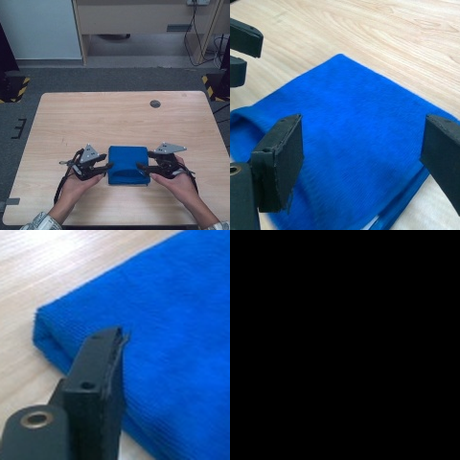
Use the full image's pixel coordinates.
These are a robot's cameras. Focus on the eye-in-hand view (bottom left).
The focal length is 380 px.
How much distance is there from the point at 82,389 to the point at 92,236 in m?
0.196

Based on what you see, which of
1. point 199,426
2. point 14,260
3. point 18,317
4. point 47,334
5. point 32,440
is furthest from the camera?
point 14,260

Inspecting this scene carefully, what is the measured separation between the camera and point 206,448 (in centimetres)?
14.0

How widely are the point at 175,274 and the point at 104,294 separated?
0.041 m

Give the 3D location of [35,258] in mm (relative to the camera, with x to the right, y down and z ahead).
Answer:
(-48, -53, 236)

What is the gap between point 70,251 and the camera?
0.786 feet

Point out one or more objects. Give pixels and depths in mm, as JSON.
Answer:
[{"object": "cloth", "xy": [215, 314], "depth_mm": 184}]

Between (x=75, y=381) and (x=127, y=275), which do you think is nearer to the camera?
(x=75, y=381)

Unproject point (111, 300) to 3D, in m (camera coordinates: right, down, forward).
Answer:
(-0.001, -0.022, 0.180)

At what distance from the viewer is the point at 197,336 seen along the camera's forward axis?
0.174 m

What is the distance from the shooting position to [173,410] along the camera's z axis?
15.0 cm

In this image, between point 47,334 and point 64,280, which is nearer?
point 47,334

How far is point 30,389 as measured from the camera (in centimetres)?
17.9

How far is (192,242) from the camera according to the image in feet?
0.692

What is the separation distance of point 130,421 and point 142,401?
12mm

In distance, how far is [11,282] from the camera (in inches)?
8.76

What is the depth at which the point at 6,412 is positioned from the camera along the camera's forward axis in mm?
172

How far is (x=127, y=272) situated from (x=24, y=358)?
0.067 meters
